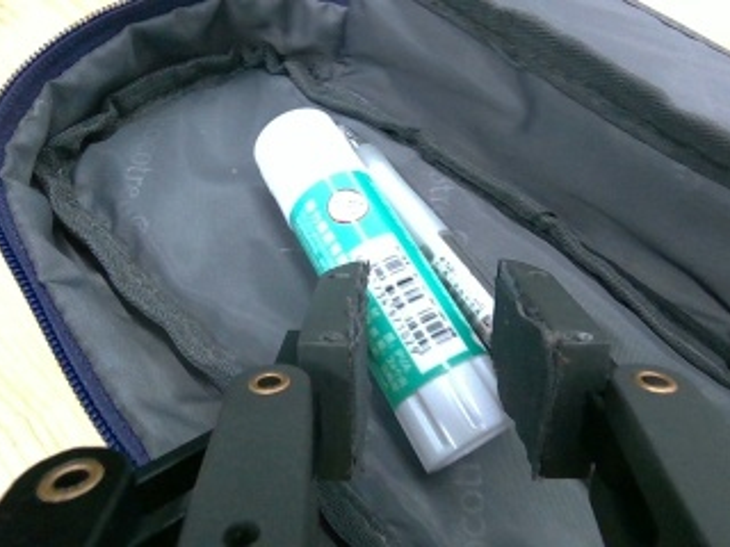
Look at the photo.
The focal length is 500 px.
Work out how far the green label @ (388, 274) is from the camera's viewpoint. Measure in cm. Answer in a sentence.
In camera coordinates, the green label @ (388, 274) has a depth of 9.6 cm.
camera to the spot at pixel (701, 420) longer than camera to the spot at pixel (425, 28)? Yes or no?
no
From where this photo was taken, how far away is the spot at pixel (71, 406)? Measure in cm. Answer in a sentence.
The camera's distance to the spot at pixel (71, 406) comes out to 13.4 cm.
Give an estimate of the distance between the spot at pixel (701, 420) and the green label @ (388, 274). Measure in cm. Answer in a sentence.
The real-world distance between the spot at pixel (701, 420) and the green label @ (388, 274) is approximately 5.6 cm.
